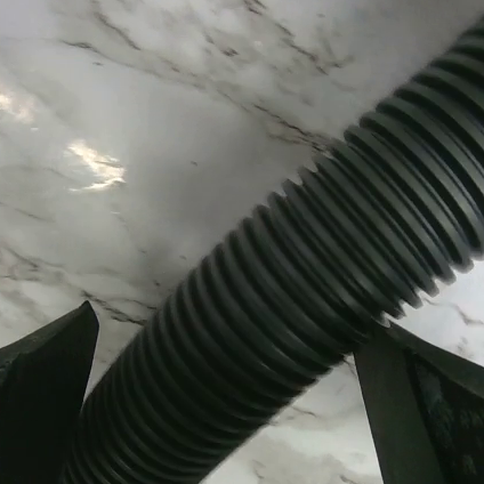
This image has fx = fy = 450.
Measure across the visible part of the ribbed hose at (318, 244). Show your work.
Physical span ≈ 4.0 cm
Endpoints: (279, 195), (379, 318)
Span in the image = √((379 - 279)² + (318 - 195)²) = 159 px
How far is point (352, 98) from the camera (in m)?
0.16
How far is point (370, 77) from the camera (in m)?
0.16
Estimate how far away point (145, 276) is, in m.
0.18
